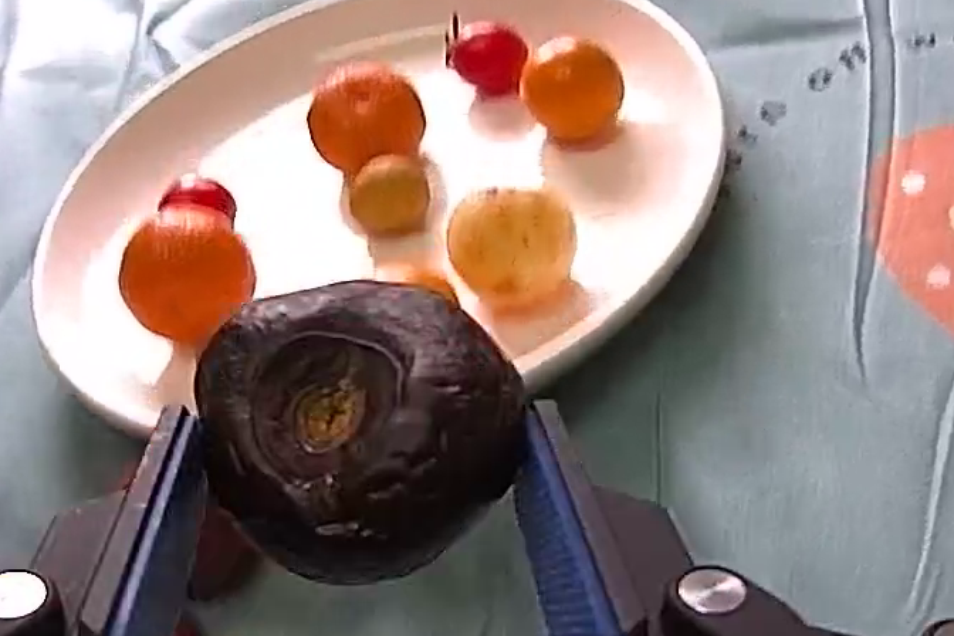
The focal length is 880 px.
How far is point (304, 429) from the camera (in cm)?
11.5
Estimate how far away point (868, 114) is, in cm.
26.9
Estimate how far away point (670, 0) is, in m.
0.353
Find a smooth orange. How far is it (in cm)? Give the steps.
Position in the image: (183, 270)
Edge pixels: (137, 317), (231, 226)
Apparent size = √((231 − 137)² + (317 − 226)²) = 131 px
Actual size ≈ 4.4 cm
Distance = focal length × actual size ÷ apparent size = 880 × 4.4 ÷ 131 = 29.6 cm
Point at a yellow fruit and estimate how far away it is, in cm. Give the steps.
Position in the image: (507, 237)
Edge pixels: (447, 249), (574, 249)
Apparent size = 574 − 447 = 127 px
Actual size ≈ 3.7 cm
Distance = focal length × actual size ÷ apparent size = 880 × 3.7 ÷ 127 = 25.6 cm
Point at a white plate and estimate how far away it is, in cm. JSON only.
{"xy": [232, 117], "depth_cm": 39.7}
